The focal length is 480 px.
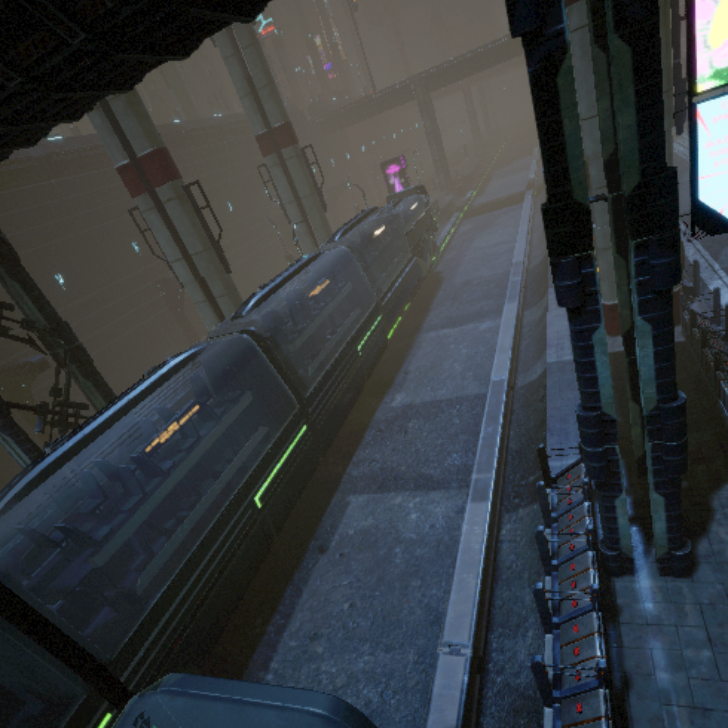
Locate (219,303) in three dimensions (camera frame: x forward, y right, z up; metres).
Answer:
(20.36, -5.94, 2.39)

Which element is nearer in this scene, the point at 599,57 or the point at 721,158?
the point at 721,158

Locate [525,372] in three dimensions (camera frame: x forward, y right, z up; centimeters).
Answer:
(1742, 603, -36)

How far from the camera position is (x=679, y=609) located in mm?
7247

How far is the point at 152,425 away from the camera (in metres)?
11.9

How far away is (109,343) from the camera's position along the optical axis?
29.5 m

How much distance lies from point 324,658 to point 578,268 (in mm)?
9469

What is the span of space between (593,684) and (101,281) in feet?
105

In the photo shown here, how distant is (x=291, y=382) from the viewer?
14.5 meters

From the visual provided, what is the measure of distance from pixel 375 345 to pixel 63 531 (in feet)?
45.0

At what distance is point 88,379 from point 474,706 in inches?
505

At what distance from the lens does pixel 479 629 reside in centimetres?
914

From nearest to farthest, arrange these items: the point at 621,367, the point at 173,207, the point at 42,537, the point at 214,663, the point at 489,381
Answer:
1. the point at 42,537
2. the point at 214,663
3. the point at 621,367
4. the point at 489,381
5. the point at 173,207

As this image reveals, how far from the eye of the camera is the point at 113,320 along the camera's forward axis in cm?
3026

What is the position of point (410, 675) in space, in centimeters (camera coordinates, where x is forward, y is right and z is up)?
(901, 95, -629)

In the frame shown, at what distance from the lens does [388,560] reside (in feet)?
39.1

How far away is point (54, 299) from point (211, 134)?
22.2m

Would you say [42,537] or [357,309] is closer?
[42,537]

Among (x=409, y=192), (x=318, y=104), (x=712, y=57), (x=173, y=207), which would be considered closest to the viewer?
(x=712, y=57)

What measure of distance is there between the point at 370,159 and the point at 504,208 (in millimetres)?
36035

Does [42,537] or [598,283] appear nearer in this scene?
[598,283]

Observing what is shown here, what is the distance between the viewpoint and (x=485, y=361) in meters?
19.6

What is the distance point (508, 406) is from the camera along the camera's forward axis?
15756 millimetres
